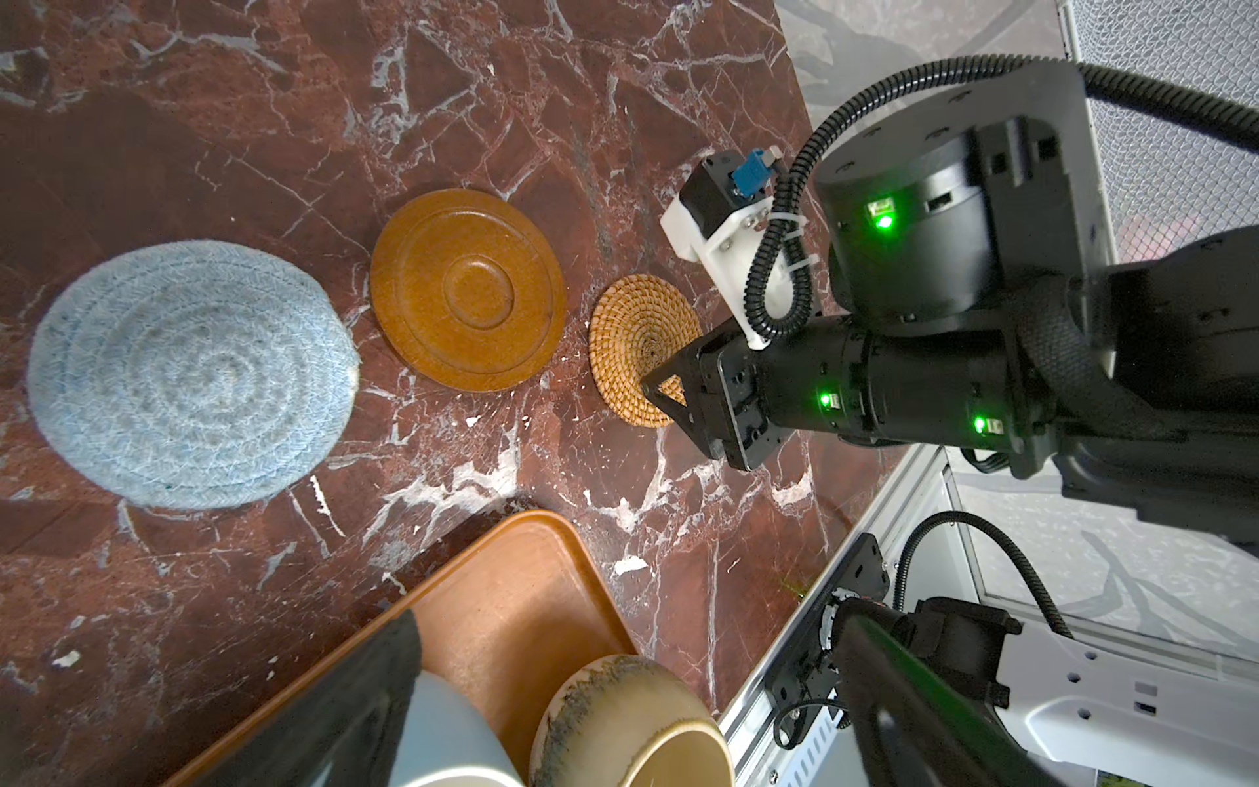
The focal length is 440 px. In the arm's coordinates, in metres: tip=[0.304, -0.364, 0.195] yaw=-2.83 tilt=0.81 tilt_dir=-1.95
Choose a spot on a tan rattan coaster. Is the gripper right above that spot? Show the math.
Tan rattan coaster: at (644, 323)
Where the gripper would land: (438, 526)
Error right in the picture ≈ 0.135 m
Error up in the picture ≈ 0.126 m
Picture right, in the arm's axes = (cos(yaw), sin(yaw)) = (cos(-2.83), sin(-2.83)) = (-0.952, -0.307)
Picture up, in the arm's axes = (-sin(yaw), cos(yaw)) = (0.307, -0.952)
Move = error right · picture right + error up · picture up = 0.135 · (-0.952, -0.307) + 0.126 · (0.307, -0.952) = (-0.090, -0.161) m
New position = tip + move = (0.304, -0.364) + (-0.090, -0.161) = (0.214, -0.525) m
Distance to move = √((-0.090)² + (-0.161)²) = 0.184 m
Lined up (within 0.02 m)? 0.184 ≥ 0.02, so no
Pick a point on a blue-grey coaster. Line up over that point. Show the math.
Blue-grey coaster: at (194, 367)
Where the gripper would land: (438, 526)
Error right in the picture ≈ -0.103 m
Error up in the picture ≈ 0.072 m
Picture right, in the arm's axes = (cos(yaw), sin(yaw)) = (cos(-2.83), sin(-2.83)) = (-0.952, -0.307)
Picture up, in the arm's axes = (-sin(yaw), cos(yaw)) = (0.307, -0.952)
Move = error right · picture right + error up · picture up = -0.103 · (-0.952, -0.307) + 0.072 · (0.307, -0.952) = (0.120, -0.037) m
New position = tip + move = (0.304, -0.364) + (0.120, -0.037) = (0.424, -0.401) m
Distance to move = √(0.120² + (-0.037)²) = 0.126 m
Already lined up (within 0.02 m)? 0.126 ≥ 0.02, so no
